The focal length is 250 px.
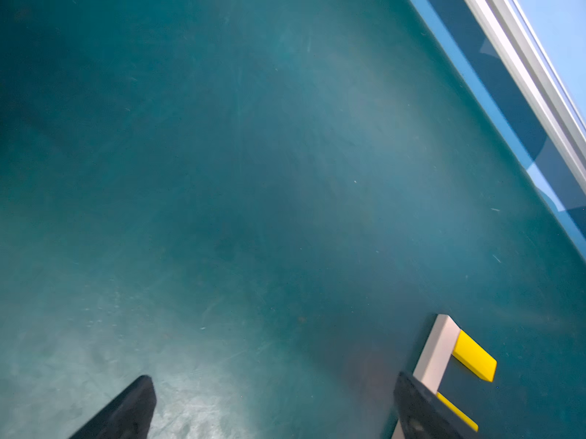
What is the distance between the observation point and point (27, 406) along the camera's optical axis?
0.146 metres

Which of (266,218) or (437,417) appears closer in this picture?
(437,417)

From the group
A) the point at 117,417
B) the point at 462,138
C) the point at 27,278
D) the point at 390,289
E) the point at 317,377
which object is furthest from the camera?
the point at 462,138

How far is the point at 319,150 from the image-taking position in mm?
273

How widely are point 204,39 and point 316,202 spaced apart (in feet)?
0.594

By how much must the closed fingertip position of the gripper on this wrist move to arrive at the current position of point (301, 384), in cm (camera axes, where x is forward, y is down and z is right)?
(14.1, 9.6, 1.5)

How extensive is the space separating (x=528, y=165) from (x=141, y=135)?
1.915 ft

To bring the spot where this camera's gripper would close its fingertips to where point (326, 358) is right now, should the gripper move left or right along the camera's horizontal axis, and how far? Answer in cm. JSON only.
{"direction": "right", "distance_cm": 4.0}

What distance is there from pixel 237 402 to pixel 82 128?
244mm

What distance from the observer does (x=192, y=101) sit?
8.59 inches

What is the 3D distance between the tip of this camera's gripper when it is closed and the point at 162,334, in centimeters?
13.9

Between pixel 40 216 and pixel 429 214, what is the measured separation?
399mm

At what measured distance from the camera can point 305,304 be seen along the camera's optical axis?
24.5cm

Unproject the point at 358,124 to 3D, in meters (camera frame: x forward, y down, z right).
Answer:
(0.301, -0.104, 0.076)

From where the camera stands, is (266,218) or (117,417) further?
(266,218)

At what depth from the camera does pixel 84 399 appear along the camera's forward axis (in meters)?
0.160

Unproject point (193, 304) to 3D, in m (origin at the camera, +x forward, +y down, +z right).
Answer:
(0.199, 0.067, -0.084)

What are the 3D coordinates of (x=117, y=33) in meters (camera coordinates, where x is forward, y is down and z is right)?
(0.197, -0.144, -0.146)

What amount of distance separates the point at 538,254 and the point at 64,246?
0.655m

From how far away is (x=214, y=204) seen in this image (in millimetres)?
216

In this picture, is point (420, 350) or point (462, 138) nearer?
point (420, 350)

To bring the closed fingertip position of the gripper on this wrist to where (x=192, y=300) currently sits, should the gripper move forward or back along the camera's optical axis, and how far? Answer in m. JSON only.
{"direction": "forward", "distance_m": 0.106}

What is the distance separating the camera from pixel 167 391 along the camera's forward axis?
18.4 cm

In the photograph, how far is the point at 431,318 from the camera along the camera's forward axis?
0.321 metres

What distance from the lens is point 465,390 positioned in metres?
0.336

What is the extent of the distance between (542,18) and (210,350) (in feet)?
1.759

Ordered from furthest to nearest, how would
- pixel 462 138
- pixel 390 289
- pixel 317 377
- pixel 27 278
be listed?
pixel 462 138, pixel 390 289, pixel 317 377, pixel 27 278
